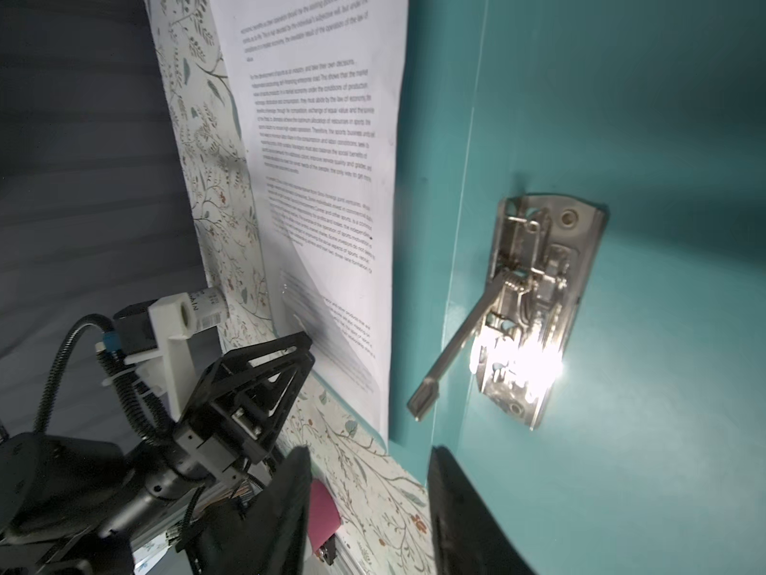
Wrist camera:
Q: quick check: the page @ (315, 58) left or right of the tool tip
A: Left
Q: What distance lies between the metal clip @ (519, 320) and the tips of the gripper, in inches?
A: 3.5 in
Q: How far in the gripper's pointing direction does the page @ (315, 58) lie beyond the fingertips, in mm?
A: 172 mm
